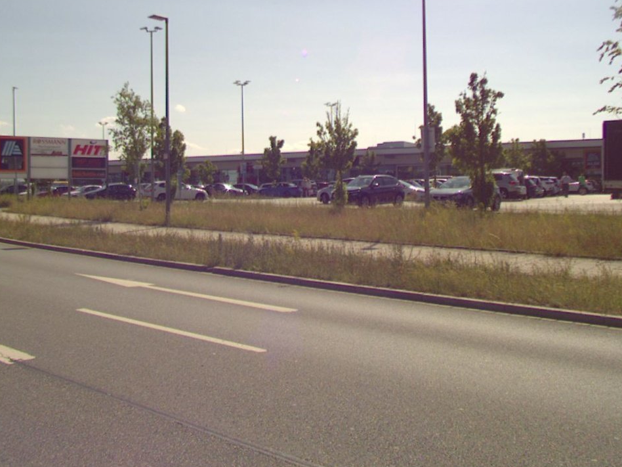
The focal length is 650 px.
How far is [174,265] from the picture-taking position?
12429 mm

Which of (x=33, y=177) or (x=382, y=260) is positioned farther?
(x=33, y=177)

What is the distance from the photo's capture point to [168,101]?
2225 centimetres

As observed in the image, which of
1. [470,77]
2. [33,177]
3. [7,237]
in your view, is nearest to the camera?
[7,237]

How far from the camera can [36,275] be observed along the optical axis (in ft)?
36.3

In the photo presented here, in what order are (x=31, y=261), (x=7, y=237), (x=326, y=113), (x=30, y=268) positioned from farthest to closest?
(x=326, y=113) > (x=7, y=237) > (x=31, y=261) > (x=30, y=268)

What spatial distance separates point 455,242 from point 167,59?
12.1m

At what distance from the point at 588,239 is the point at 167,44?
48.3ft

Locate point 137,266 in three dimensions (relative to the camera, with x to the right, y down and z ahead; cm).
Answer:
(-341, 63, 1270)

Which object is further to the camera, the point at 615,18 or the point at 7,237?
the point at 7,237

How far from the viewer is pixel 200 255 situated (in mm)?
13378

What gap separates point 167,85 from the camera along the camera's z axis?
72.4 ft

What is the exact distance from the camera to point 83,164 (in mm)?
44853

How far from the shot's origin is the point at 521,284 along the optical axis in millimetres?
9541

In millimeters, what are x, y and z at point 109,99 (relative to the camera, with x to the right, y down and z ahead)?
(-8473, -5454, 26593)

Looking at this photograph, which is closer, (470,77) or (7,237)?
(7,237)

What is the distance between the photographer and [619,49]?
15.2 m

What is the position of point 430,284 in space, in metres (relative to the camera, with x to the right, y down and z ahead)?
(1.76, 0.73, 10.06)

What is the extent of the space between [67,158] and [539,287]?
132ft

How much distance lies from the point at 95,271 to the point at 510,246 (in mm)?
8822

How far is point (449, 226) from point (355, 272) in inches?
249

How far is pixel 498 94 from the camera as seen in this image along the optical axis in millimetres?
22781

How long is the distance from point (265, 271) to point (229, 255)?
1.25m
